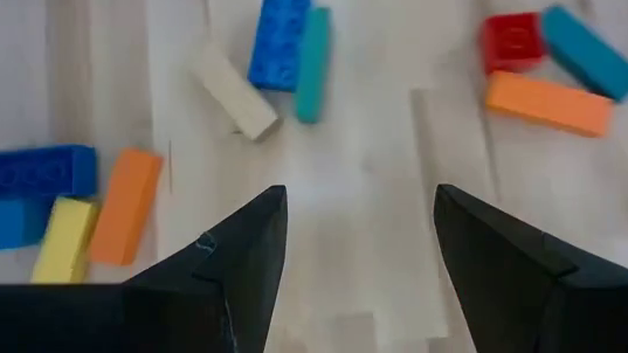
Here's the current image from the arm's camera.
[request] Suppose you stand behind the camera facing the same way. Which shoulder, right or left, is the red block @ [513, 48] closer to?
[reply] Right.
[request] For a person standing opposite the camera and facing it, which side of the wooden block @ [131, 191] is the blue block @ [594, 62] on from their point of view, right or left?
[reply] Left.
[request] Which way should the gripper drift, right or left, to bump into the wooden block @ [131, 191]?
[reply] Left.
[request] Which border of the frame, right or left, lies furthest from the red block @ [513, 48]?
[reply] Left.
